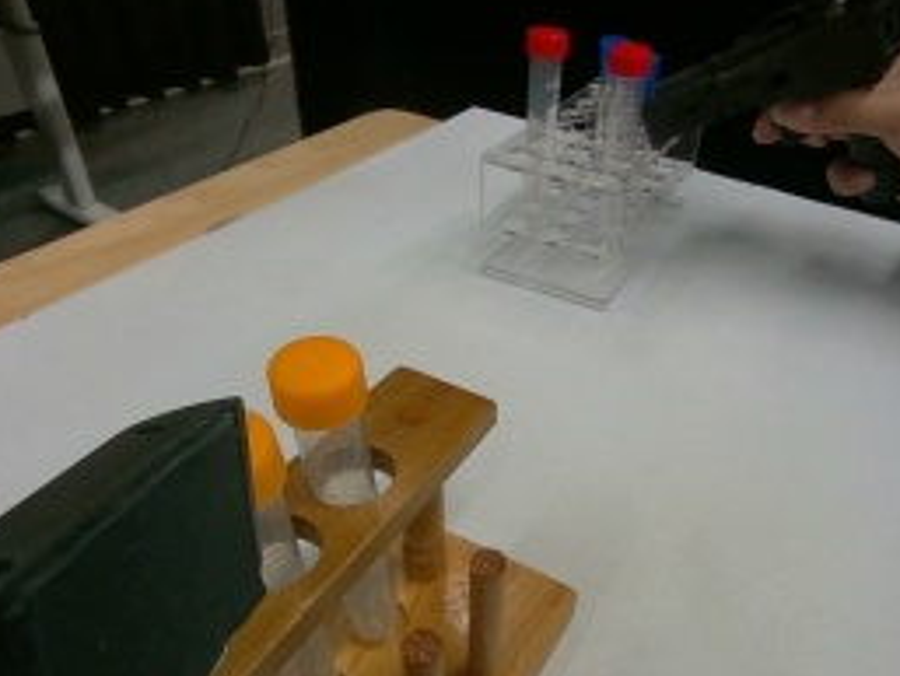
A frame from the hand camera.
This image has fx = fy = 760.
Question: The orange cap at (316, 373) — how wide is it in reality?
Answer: Something like 0.020 meters.

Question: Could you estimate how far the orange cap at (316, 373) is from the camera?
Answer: Close to 0.167 meters.

